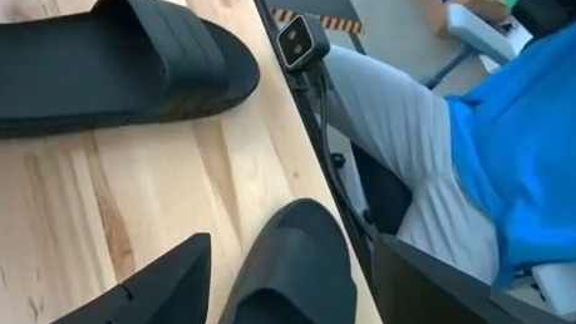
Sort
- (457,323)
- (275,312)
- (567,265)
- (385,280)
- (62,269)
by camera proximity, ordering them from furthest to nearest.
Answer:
(567,265) → (275,312) → (62,269) → (385,280) → (457,323)

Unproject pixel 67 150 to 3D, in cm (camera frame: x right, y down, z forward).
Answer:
(-16.0, -0.9, 28.4)

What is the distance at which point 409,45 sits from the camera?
2.754 meters

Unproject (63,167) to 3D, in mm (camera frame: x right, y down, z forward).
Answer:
(-159, 4, 278)

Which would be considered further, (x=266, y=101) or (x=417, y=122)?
(x=417, y=122)

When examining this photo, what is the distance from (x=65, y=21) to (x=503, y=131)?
67.0 cm

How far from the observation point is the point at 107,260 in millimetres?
269

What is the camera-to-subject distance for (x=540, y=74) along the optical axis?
0.653 meters

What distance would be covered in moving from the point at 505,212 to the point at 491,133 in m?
0.138

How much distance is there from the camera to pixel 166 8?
31.6cm

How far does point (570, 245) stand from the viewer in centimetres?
64.2

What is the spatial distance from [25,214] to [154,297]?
0.777ft

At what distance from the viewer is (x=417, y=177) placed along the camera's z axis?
81.4cm

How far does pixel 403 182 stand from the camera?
2.733 ft

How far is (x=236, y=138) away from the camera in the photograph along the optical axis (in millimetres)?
383

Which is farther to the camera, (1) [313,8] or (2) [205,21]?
(1) [313,8]

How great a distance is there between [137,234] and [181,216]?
38 mm

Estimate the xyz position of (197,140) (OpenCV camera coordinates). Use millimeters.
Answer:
(-80, -19, 356)

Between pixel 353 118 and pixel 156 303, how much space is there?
810 millimetres

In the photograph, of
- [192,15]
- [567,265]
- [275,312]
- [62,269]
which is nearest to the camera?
[62,269]

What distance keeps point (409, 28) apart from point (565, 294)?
8.056 ft

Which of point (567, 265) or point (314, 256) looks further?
point (567, 265)

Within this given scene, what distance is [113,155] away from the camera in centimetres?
30.4
